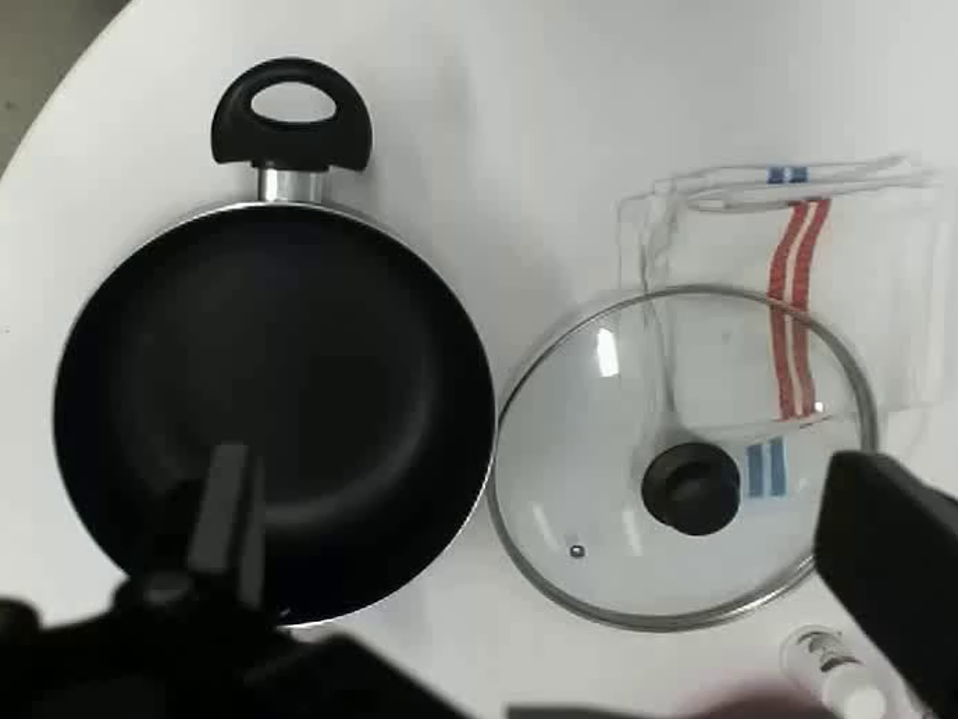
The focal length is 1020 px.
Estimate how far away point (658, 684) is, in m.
0.739
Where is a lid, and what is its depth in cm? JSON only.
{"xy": [686, 406], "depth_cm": 63.9}
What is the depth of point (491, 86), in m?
0.631
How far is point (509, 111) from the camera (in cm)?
63.4
